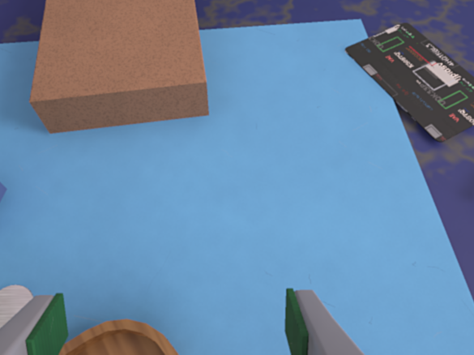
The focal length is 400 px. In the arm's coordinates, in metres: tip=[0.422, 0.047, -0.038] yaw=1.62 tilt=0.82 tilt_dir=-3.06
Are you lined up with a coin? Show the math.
Coin: at (6, 305)
Going straight down, the gripper lands at: (189, 335)
Gap right in the image ≈ -0.082 m
Gap up in the image ≈ 0.014 m
Image right, in the arm's axes = (cos(yaw), sin(yaw)) = (cos(1.62), sin(1.62)) = (-0.049, 0.999)
Image up, in the arm's axes = (-sin(yaw), cos(yaw)) = (-0.999, -0.049)
Move = gap right × image right + gap up × image up = -0.082 × (-0.049, 0.999) + 0.014 × (-0.999, -0.049) = (-0.010, -0.083) m
Target = tip + move = (0.422, 0.047) + (-0.010, -0.083) = (0.412, -0.036) m
Length of the move = √((-0.010)² + (-0.083)²) = 0.084 m
Lined up (within 0.02 m)? 0.084 ≥ 0.02, so no
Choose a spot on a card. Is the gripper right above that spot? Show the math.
Card: at (420, 79)
Going straight down, the gripper lands at: (189, 335)
Gap right in the image ≈ 0.139 m
Gap up in the image ≈ 0.142 m
Image right, in the arm's axes = (cos(yaw), sin(yaw)) = (cos(1.62), sin(1.62)) = (-0.049, 0.999)
Image up, in the arm's axes = (-sin(yaw), cos(yaw)) = (-0.999, -0.049)
Move = gap right × image right + gap up × image up = 0.139 × (-0.049, 0.999) + 0.142 × (-0.999, -0.049) = (-0.149, 0.132) m
Target = tip + move = (0.422, 0.047) + (-0.149, 0.132) = (0.273, 0.179) m
Length of the move = √((-0.149)² + 0.132²) = 0.199 m
Lined up (within 0.02 m)? 0.199 ≥ 0.02, so no
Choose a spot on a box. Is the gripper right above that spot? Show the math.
Box: at (118, 49)
Going straight down, the gripper lands at: (189, 335)
Gap right in the image ≈ -0.041 m
Gap up in the image ≈ 0.145 m
Image right, in the arm's axes = (cos(yaw), sin(yaw)) = (cos(1.62), sin(1.62)) = (-0.049, 0.999)
Image up, in the arm's axes = (-sin(yaw), cos(yaw)) = (-0.999, -0.049)
Move = gap right × image right + gap up × image up = -0.041 × (-0.049, 0.999) + 0.145 × (-0.999, -0.049) = (-0.143, -0.048) m
Target = tip + move = (0.422, 0.047) + (-0.143, -0.048) = (0.279, -0.001) m
Length of the move = √((-0.143)² + (-0.048)²) = 0.151 m
Lined up (within 0.02 m)? 0.151 ≥ 0.02, so no
